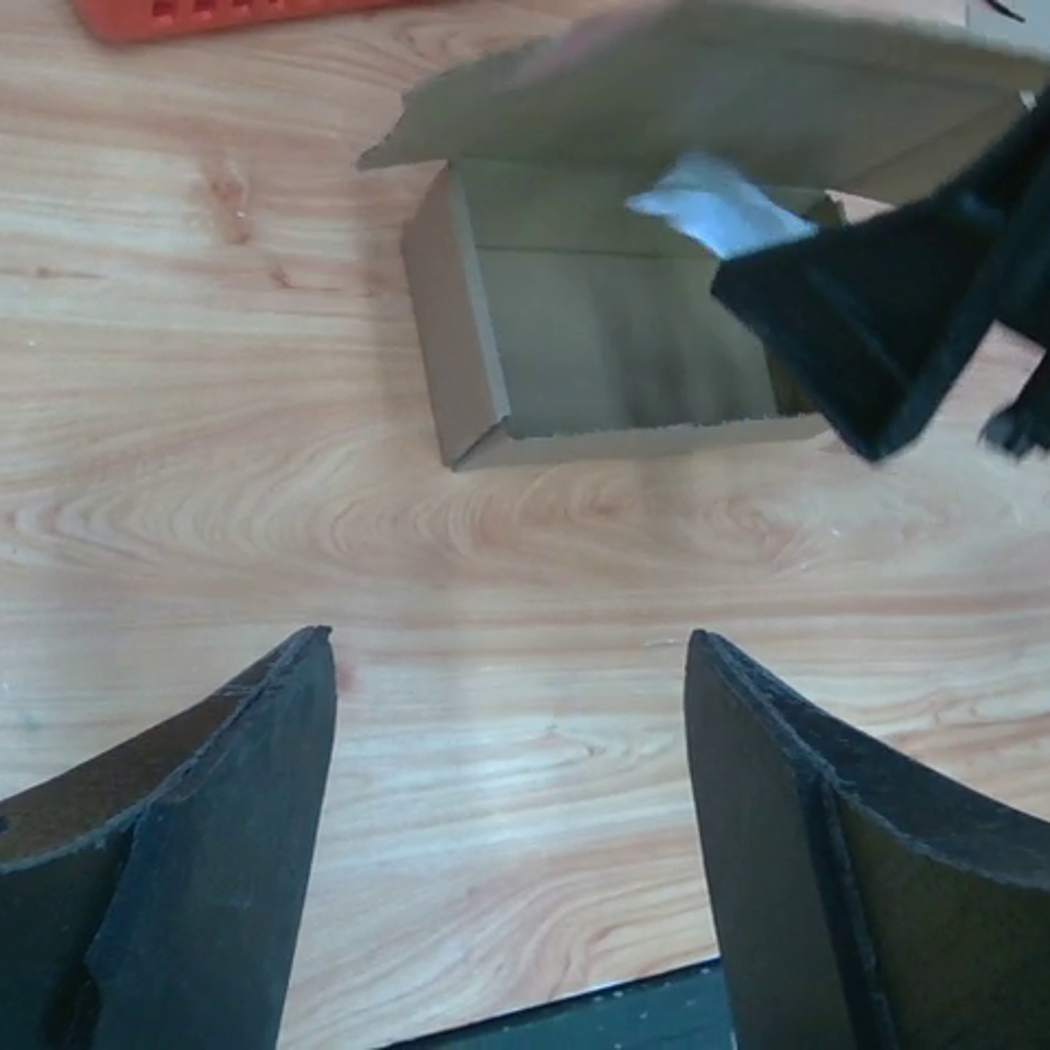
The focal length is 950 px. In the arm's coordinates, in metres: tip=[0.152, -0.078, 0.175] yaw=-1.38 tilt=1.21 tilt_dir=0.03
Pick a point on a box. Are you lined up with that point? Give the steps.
Box: pixel (593, 362)
Where the gripper would land, going straight down: (285, 725)
Offset right in the picture ~ 0.113 m
Offset up in the picture ~ 0.151 m
Picture right, in the arm's axes = (cos(yaw), sin(yaw)) = (cos(-1.38), sin(-1.38)) = (0.190, -0.982)
Picture up, in the arm's axes = (-sin(yaw), cos(yaw)) = (0.982, 0.190)
Move = offset right * picture right + offset up * picture up = 0.113 * (0.190, -0.982) + 0.151 * (0.982, 0.190) = (0.170, -0.082) m
New position = tip + move = (0.152, -0.078) + (0.170, -0.082) = (0.322, -0.160) m
Distance to move = sqrt(0.170**2 + (-0.082)**2) = 0.189 m
Lined up (within 0.02 m)? 0.189 >= 0.02, so no
